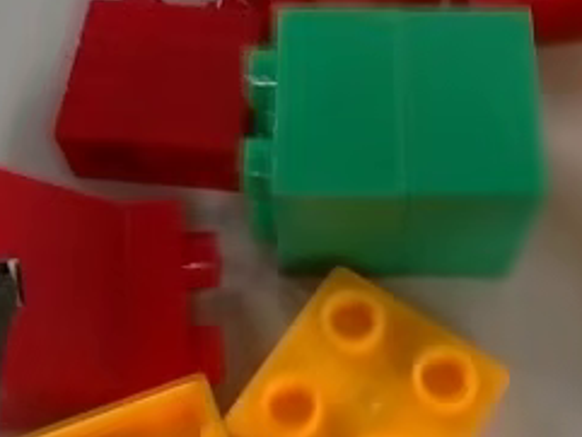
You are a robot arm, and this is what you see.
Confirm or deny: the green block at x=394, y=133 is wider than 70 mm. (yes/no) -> No
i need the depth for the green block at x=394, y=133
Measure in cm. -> 12.5 cm
